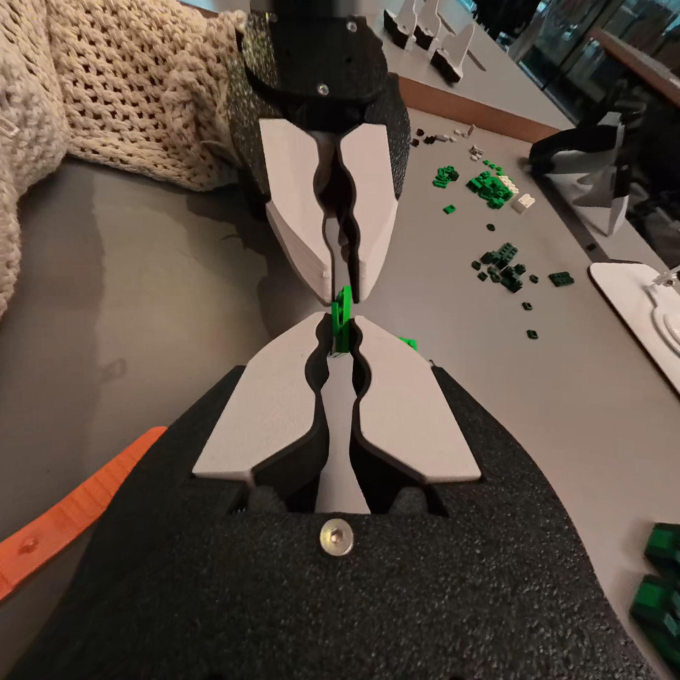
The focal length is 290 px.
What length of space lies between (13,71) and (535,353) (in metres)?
0.361

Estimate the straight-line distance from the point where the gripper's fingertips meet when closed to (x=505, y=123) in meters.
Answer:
0.549

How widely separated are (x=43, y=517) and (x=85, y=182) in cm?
20.3

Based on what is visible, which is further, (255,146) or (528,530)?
(255,146)

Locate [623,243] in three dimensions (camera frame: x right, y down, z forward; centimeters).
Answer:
(42.8, -14.6, 43.0)

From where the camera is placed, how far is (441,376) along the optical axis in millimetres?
91

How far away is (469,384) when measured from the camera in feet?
0.706

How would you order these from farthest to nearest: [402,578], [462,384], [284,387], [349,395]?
[462,384], [349,395], [284,387], [402,578]

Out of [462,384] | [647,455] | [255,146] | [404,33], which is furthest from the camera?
[404,33]

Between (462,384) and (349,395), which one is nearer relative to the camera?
(349,395)

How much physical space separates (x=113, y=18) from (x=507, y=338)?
1.165 feet

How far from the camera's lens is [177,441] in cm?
7.0

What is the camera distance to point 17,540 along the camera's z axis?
0.104 m

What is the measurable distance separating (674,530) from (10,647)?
356 mm

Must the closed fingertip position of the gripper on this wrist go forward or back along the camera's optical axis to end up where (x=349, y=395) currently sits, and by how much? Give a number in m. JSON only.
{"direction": "forward", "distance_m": 0.038}

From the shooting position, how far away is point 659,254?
2.229 m

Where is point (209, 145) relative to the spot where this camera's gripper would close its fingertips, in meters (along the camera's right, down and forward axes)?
(-0.091, -0.125, 0.055)

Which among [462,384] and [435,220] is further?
[435,220]

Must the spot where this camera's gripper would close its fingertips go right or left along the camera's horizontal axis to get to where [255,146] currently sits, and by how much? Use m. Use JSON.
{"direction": "left", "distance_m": 0.040}

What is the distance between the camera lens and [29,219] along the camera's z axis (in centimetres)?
17.0

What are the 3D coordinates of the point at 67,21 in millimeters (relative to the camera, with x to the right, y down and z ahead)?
(-163, -190, 170)

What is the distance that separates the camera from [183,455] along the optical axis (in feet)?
0.219

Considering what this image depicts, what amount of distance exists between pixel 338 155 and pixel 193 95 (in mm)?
121

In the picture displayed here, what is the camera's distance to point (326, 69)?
0.142m

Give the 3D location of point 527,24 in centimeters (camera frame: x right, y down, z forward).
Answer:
(162.9, -274.7, 248.3)

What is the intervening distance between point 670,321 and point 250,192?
0.480 meters

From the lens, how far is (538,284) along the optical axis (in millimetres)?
307
